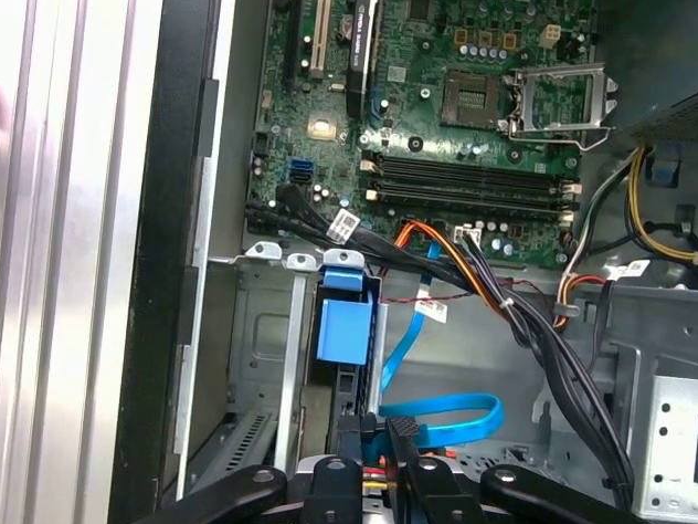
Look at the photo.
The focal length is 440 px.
depth of the spot at [238, 273] relative to the spot at [628, 399], how much more
I need it in cm.
approximately 9.0 centimeters
I'd like to know the distance between the spot at [96, 371] and the spot at [238, 273]. I need it in cm.
approximately 14.1 centimeters
The spot at [628, 399] from the spot at [261, 295], distance? I need it in cm.
approximately 25.2 centimeters
What is the depth value of the spot at [91, 454]? I need it in cm.
approximately 34.5 centimeters
What's the distance to the spot at [684, 160] from the camera position? I need it in cm.
approximately 33.7 centimeters
Camera-to-spot at [96, 371] range? I need it in cm.
approximately 34.5 centimeters
